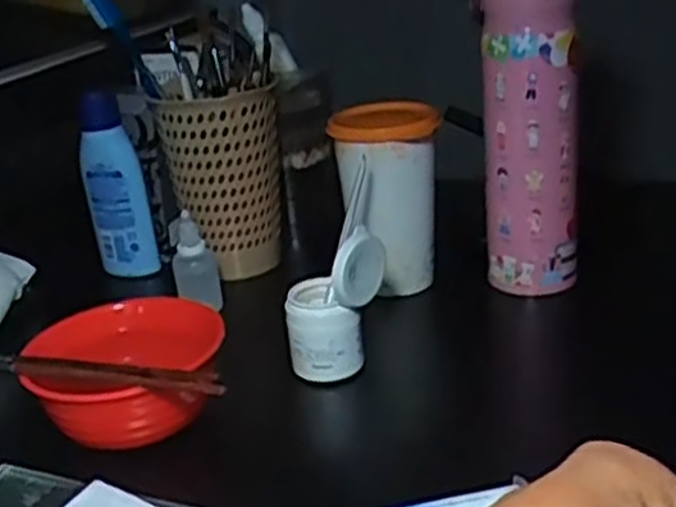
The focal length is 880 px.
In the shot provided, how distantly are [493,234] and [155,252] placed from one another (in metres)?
0.264

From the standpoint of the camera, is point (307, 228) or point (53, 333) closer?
point (53, 333)

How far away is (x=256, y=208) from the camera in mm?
658

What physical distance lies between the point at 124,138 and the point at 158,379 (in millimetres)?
274

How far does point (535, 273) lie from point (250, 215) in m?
0.213

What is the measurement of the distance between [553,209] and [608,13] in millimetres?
283

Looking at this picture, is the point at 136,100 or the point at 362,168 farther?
the point at 136,100

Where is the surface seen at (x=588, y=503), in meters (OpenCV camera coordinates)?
(0.047, 0.047, 0.164)

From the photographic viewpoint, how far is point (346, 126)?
1.890 feet

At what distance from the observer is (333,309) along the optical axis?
1.664 feet

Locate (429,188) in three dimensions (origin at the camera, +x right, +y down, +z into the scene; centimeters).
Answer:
(6.2, -4.4, 59.4)

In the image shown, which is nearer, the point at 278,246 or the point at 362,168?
the point at 362,168

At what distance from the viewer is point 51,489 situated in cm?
44.1

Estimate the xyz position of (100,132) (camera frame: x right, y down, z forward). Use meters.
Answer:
(-0.176, -0.090, 0.650)

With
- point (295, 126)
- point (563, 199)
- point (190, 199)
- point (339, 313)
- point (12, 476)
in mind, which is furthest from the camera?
point (295, 126)

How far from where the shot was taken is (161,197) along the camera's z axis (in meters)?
0.691

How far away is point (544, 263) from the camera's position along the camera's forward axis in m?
0.593

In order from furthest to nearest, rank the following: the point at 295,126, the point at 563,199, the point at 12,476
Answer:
the point at 295,126
the point at 563,199
the point at 12,476

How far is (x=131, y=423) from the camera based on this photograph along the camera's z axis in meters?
0.459

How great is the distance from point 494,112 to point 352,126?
0.092m

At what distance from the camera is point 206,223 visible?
653 mm

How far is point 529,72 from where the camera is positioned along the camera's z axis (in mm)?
541

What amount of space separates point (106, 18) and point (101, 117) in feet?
0.295
